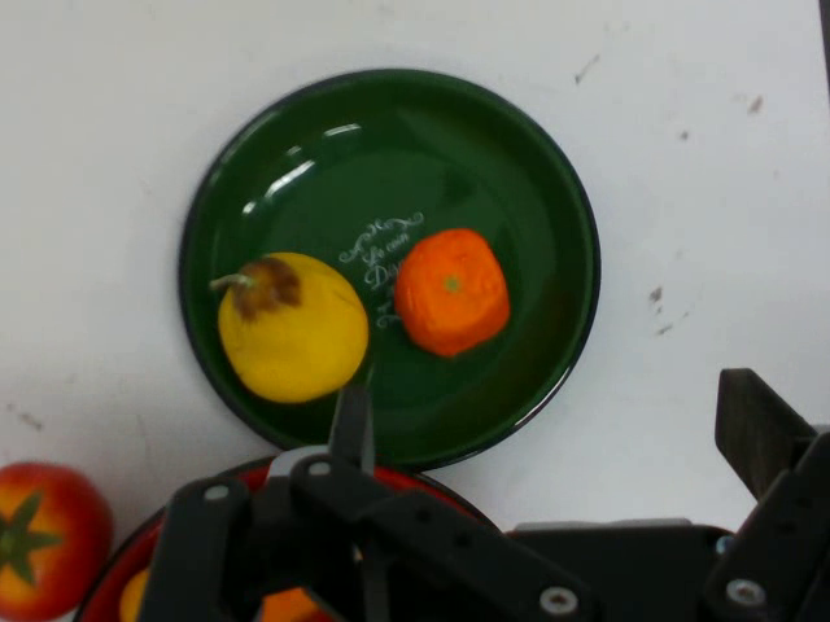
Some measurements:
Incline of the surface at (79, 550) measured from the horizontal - 62°
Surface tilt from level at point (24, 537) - 14°
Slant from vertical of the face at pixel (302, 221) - 88°
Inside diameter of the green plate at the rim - 213 mm
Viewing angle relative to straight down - 14°
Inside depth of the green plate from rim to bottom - 31 mm
